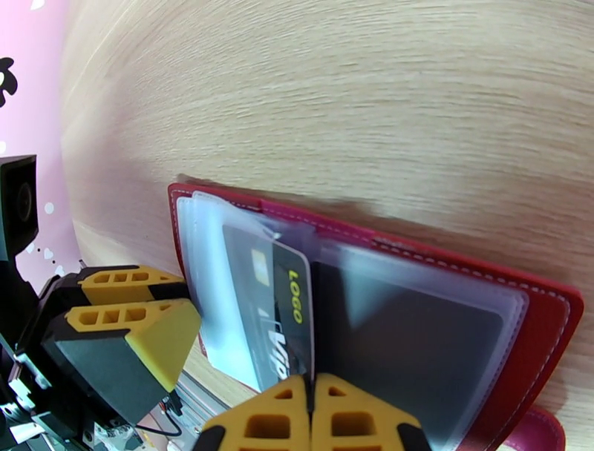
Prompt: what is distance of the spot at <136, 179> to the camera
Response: Estimated at 17.0 centimeters.

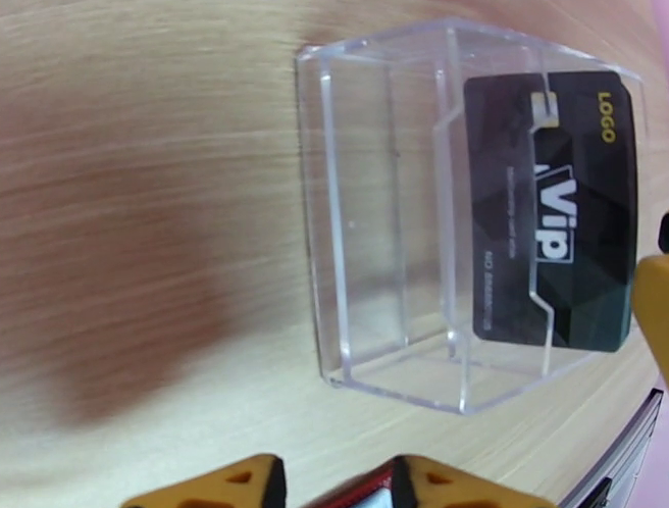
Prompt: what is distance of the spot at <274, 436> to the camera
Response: Estimated at 12.9 centimeters.

